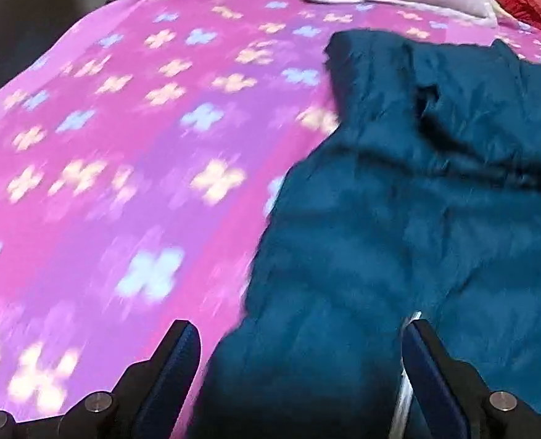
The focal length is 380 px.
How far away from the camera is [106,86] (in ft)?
1.294

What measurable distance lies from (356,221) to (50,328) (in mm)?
194

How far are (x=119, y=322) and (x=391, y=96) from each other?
236 mm

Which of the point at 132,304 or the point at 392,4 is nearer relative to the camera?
the point at 132,304

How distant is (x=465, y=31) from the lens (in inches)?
21.00

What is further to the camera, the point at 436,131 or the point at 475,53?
the point at 475,53

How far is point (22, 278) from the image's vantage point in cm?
21.9

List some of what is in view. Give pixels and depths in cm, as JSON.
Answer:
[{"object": "large dark teal jacket", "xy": [517, 208], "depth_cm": 21.7}, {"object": "pink flowered bedspread", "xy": [86, 133], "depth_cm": 33.1}]

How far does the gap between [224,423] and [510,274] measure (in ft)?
0.549

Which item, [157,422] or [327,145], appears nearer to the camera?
[157,422]

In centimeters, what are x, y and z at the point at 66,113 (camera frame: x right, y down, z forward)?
(-22.5, -11.6, 36.3)

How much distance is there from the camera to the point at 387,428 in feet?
0.448

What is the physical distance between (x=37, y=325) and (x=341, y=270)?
18.4 centimetres

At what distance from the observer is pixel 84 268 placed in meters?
0.225

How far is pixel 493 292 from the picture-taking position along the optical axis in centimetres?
17.4

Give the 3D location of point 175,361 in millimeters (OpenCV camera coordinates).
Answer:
(-25, 36, 90)

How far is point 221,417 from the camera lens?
0.139 meters

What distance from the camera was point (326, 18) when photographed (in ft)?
1.739
